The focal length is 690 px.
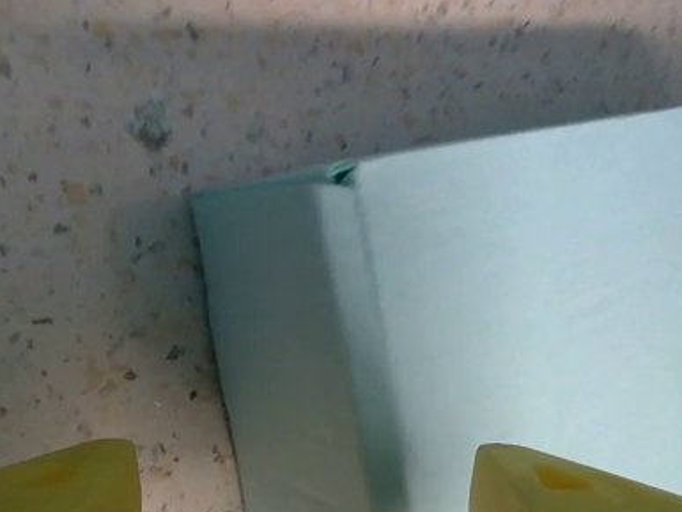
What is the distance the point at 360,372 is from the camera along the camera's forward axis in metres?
0.10

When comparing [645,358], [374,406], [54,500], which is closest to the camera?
[54,500]

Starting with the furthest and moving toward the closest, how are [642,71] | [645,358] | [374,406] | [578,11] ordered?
[642,71] → [578,11] → [645,358] → [374,406]

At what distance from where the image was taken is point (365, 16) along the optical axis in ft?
0.49

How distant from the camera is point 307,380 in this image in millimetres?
104

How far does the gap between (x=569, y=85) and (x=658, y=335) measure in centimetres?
8.4

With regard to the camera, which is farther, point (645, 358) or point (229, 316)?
point (645, 358)

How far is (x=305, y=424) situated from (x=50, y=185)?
0.183 feet

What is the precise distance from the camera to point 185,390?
0.12 meters

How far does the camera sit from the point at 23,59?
0.348 ft

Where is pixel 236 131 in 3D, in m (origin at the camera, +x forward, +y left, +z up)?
(0.131, 0.020, 0.024)

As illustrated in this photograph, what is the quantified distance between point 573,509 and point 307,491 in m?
0.05

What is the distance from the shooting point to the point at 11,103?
105 millimetres

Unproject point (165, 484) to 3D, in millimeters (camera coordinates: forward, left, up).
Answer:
(122, 31, -40)

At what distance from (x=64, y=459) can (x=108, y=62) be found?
0.219 ft

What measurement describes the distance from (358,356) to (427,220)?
0.92 inches

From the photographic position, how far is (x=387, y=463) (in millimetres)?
99

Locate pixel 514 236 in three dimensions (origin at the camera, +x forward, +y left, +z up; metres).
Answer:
(0.117, -0.029, 0.003)

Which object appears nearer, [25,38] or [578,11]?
[25,38]

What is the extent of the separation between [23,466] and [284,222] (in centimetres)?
4.6

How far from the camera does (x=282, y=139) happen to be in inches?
5.40

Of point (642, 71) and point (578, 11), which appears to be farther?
point (642, 71)

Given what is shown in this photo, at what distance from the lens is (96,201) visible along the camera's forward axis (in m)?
0.11
